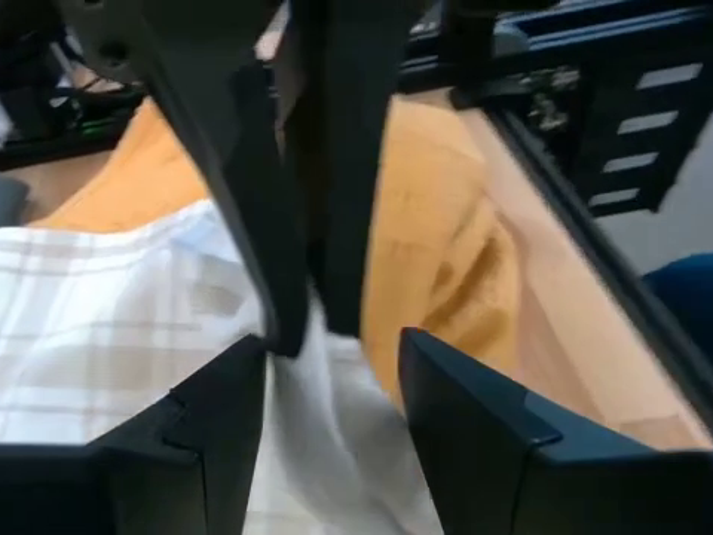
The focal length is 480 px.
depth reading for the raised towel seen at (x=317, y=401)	10 centimetres.
